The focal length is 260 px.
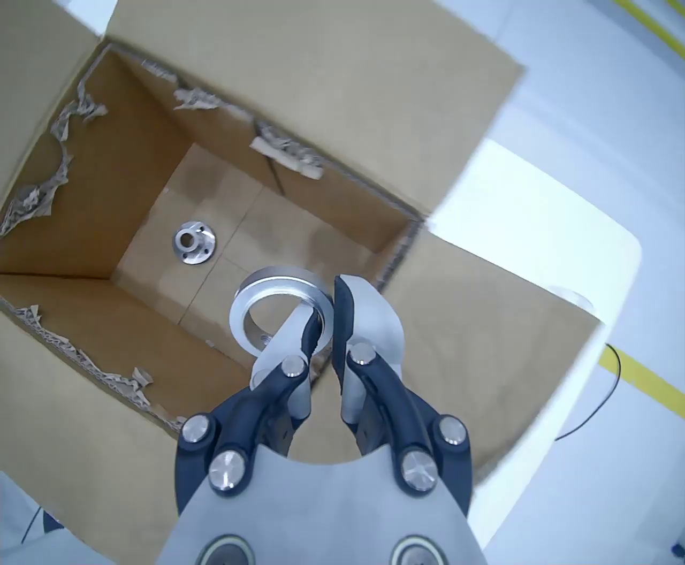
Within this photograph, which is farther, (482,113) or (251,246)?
(251,246)

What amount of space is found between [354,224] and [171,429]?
0.774ft

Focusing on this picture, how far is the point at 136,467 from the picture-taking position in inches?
6.99

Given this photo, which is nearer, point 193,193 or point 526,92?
point 193,193

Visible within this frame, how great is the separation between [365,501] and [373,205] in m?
0.18

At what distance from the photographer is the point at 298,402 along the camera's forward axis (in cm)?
8.5

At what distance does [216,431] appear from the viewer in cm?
7.1

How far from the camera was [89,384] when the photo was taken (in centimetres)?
17.8

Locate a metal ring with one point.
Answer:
[274,284]

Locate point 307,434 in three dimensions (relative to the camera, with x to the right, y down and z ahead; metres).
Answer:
(-0.020, 0.109, 0.185)

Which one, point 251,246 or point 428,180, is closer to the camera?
point 428,180

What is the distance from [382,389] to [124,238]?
394 millimetres

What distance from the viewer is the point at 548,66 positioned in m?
0.97

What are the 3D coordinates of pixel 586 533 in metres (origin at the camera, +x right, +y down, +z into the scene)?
(1.031, 1.017, 0.911)

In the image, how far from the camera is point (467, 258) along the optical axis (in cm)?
16.7

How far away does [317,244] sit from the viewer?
0.34 metres

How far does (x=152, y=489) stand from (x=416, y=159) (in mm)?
298

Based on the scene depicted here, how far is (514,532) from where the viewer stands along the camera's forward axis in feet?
2.92
